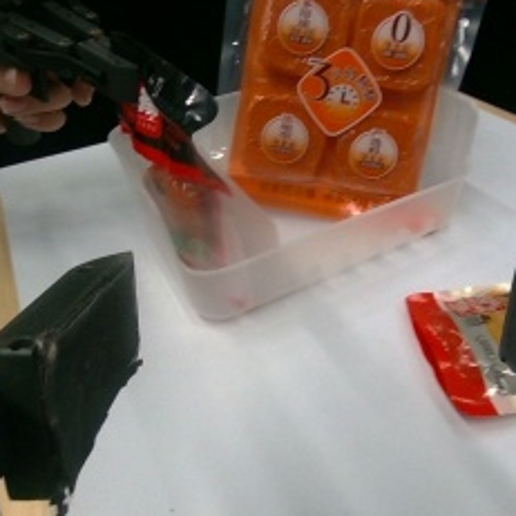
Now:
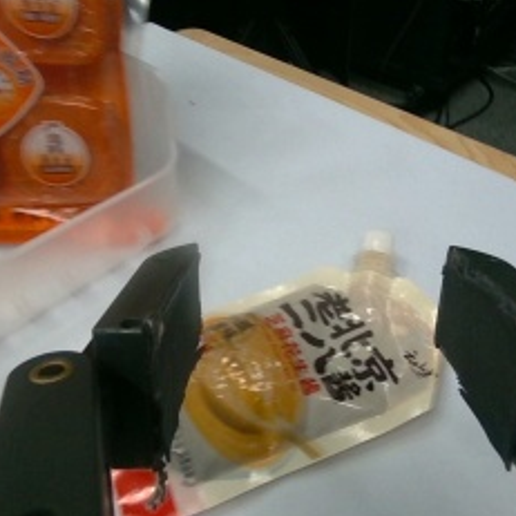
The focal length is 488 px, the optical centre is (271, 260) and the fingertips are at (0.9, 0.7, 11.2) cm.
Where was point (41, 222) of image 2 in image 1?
[344, 203]
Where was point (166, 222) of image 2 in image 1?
[443, 219]
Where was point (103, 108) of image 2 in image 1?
[417, 125]
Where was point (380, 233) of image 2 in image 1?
out of view
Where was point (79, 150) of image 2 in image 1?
[391, 153]
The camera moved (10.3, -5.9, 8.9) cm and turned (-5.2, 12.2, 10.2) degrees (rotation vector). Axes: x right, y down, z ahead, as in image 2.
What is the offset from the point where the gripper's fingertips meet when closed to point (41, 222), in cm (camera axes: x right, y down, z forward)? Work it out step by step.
In image 1: (344, 203)
Lens distortion: small
Corrected for the turn = (344, 203) rotated by (5.2, -12.2, -10.2) degrees = (225, 155)
Disparity in x = 225 - 41 = 184 px
Pixels from centre = 225 - 271 = -46 px
Depth = (focal length * move right - pixels from centre * move ahead) / disparity = (488 * 10.3 - (-46) * 8.9) / 184 = (5026.4 - (-409.4)) / 184 = 5435.8 / 184 = 29.5 cm
Right of the camera = (x - centre x) * depth / focal length = (41 - 271) * 29.5 / 488 = -13.9 cm
Down from the camera = (y - centre y) * depth / focal length = (222 - 260) * 29.5 / 488 = -2.3 cm
Offset = (right, down, depth) - fingertips = (-13.9, -2.3, 29.5) - (0.9, 0.7, 11.2) = (-14.8, -3.0, 18.3) cm
Between the fingers? no
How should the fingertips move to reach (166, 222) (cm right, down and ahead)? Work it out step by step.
In image 1: (443, 219)
Lens distortion: small
Corrected for the turn = (443, 219) rotated by (5.2, -12.2, -10.2) degrees = (321, 157)
Disparity in x = 321 - 166 = 155 px
Pixels from centre = 321 - 271 = 50 px
Depth = (focal length * move right - pixels from centre * move ahead) / disparity = (488 * 10.3 - 50 * 8.9) / 155 = (5026.4 - 445) / 155 = 4581.4 / 155 = 29.6 cm
Right of the camera = (x - centre x) * depth / focal length = (166 - 271) * 29.6 / 488 = -6.4 cm
Down from the camera = (y - centre y) * depth / focal length = (222 - 260) * 29.6 / 488 = -2.3 cm
Offset = (right, down, depth) - fingertips = (-6.4, -2.3, 29.6) - (0.9, 0.7, 11.2) = (-7.3, -3.0, 18.4) cm
Between the fingers? no
